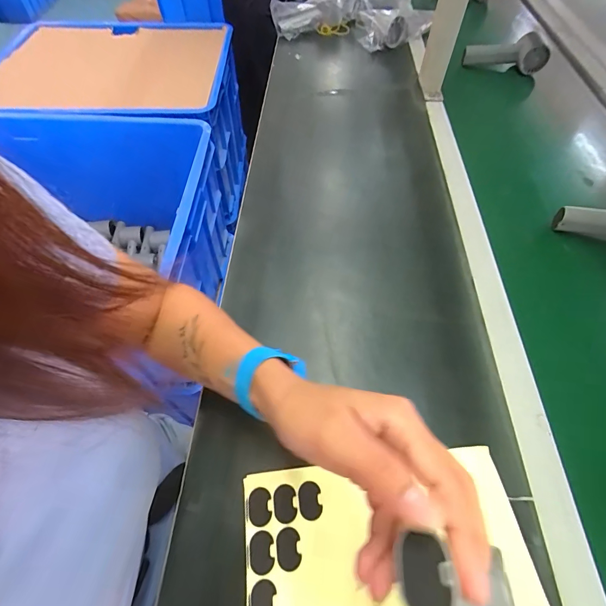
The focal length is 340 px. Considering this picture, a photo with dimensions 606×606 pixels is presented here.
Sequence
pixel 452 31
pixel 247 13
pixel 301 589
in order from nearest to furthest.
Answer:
pixel 301 589, pixel 452 31, pixel 247 13

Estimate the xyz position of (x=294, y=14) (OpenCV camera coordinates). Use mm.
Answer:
(-21, -681, 812)

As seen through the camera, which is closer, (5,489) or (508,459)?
(5,489)

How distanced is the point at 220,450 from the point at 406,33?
0.96m

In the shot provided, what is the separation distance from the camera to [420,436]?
17.3cm

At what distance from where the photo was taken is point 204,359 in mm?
281

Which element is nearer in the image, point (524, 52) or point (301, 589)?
point (301, 589)

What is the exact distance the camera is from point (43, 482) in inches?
6.52

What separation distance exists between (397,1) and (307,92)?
0.41m

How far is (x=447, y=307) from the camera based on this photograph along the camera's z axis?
1.300ft

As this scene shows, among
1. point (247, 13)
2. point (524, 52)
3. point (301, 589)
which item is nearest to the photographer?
point (301, 589)

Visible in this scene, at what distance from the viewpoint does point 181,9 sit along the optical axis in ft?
4.38

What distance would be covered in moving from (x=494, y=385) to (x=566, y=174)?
2.158ft

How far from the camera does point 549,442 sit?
312 mm

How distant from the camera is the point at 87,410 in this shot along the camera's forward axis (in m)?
0.19

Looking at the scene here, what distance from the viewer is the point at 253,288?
432mm

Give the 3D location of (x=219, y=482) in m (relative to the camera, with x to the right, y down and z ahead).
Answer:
(-0.080, 0.173, 0.331)

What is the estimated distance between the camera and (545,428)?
0.32m

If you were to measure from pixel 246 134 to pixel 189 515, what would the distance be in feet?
4.11

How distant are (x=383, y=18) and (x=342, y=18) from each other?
0.411 ft

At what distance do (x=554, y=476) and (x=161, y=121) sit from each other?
0.88 m

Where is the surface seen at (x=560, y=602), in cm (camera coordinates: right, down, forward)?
(19.0, 22.1, 25.4)
